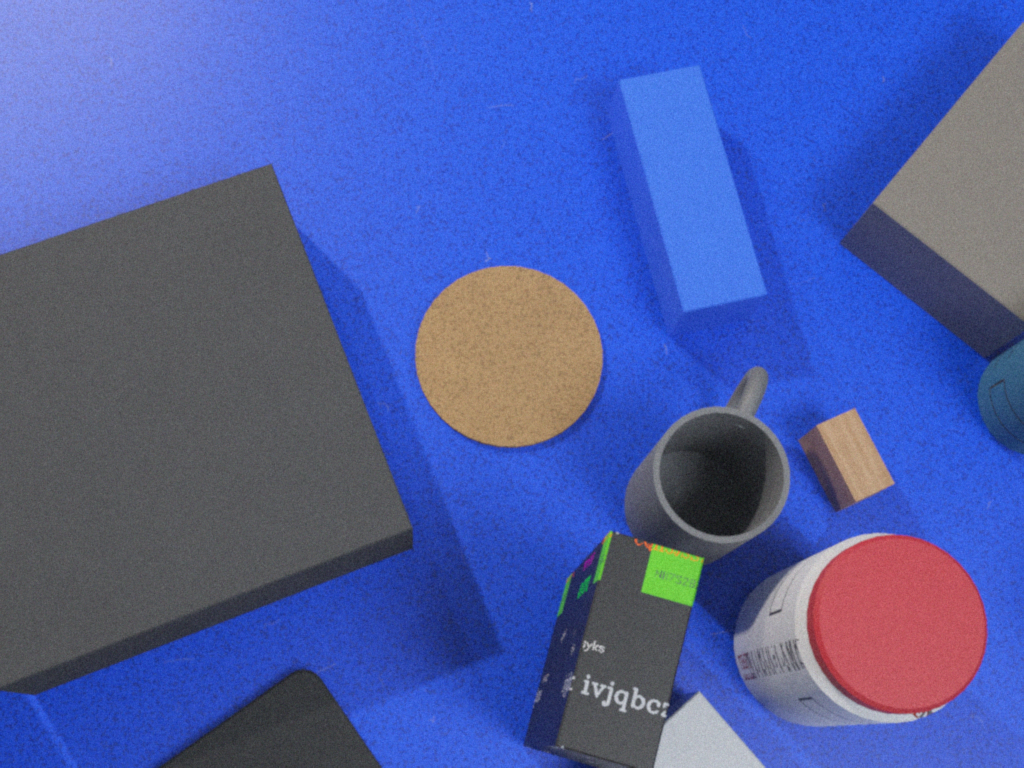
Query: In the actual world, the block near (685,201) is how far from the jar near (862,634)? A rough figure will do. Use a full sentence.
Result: Measured point to point, the block near (685,201) and the jar near (862,634) are 10 in apart.
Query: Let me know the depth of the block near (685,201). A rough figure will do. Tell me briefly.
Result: The depth of the block near (685,201) is 29 in.
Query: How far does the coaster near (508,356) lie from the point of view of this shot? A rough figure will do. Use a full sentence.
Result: As far as I can tell, the coaster near (508,356) is 30 in from the camera.
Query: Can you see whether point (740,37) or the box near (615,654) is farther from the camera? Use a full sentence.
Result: Comparing how far point (740,37) and the box near (615,654) are from the camera, the farther is point (740,37).
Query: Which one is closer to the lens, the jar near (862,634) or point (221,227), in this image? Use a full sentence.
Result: In the depth comparison of the jar near (862,634) and point (221,227), the closer one is the jar near (862,634).
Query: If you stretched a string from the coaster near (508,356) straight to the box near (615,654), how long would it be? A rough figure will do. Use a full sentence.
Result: Measured in 3D, the distance from the coaster near (508,356) to the box near (615,654) is 9 in.
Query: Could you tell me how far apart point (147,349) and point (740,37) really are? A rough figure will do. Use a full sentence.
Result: The vector from point (147,349) to point (740,37) has a length of 15 in.
